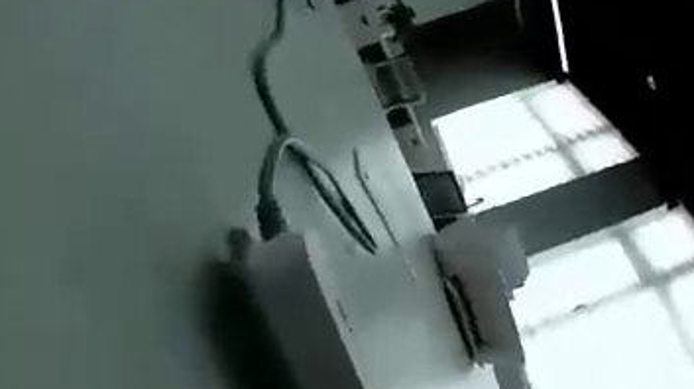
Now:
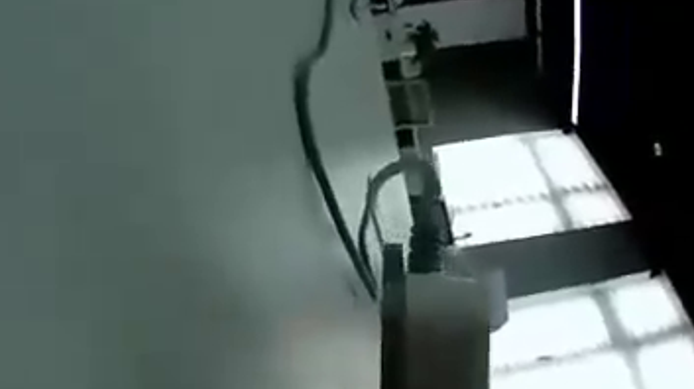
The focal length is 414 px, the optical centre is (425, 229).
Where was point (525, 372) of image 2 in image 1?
[564, 324]
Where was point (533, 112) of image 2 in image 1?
[523, 69]
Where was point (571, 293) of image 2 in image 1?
[593, 239]
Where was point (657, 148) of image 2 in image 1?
[651, 81]
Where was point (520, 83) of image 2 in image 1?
[504, 43]
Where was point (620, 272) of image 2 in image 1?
[637, 209]
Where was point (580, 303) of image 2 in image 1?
[605, 247]
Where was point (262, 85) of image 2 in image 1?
[222, 84]
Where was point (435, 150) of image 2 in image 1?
[434, 123]
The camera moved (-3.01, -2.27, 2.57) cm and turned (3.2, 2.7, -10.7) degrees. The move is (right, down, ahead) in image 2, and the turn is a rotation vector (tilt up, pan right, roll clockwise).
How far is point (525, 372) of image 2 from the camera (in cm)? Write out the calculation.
Match in image 1: (564, 324)
Lens distortion: too large to triangulate
Depth by eye ≈ 276.2 cm
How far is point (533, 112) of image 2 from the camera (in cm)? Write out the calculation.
Match in image 1: (523, 69)
Lens distortion: too large to triangulate
Depth by eye ≈ 516.7 cm
